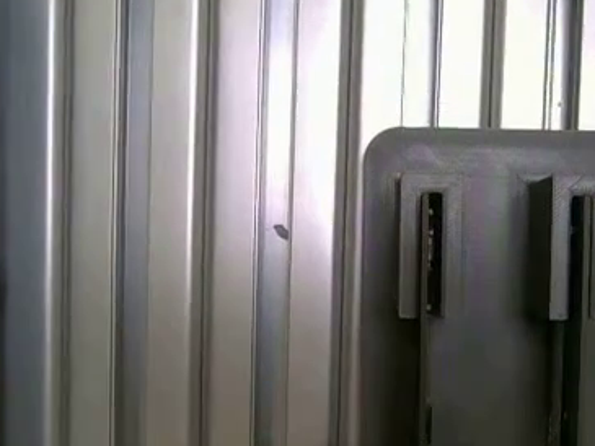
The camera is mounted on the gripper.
Question: i need the depth for the surface at x=46, y=292
Tell me briefly.
Answer: Roughly 19.5 centimetres from the viewpoint.

Question: How far is the surface at x=393, y=54 from where the picture was taken? Tell me briefly.
Answer: Close to 18.8 centimetres.

Question: how far apart the surface at x=540, y=402 and the surface at x=555, y=323
Answer in a sentence.
Answer: It comes to 2.3 centimetres.

Question: Find the distance between the surface at x=540, y=402 and the camera. Tell me briefly.
Answer: Looks like 16.7 centimetres.

